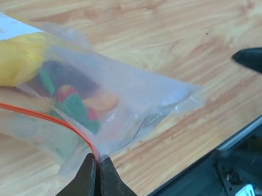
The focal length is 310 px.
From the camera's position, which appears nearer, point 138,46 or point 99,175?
point 99,175

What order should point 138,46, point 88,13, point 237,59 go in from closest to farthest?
point 237,59, point 88,13, point 138,46

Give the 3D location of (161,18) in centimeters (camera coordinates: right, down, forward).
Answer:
(4.6, -12.2, 48.6)

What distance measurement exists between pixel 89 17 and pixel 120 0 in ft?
0.202

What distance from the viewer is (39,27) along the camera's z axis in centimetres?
36.6

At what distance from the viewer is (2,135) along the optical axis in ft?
1.061

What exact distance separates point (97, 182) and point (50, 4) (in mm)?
320

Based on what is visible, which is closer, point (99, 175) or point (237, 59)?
point (99, 175)

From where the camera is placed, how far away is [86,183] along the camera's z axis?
0.101 metres

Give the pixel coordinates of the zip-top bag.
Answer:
[32, 85]

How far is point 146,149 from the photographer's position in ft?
1.438

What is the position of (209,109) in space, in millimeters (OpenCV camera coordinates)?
(130, 20, 527)

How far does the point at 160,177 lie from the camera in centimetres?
44.9

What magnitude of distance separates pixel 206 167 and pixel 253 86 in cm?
19.9

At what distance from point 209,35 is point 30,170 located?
0.377m

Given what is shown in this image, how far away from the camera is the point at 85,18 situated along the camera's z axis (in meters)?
0.405

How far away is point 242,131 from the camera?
1.870ft

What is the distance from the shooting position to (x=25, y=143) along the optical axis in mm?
337
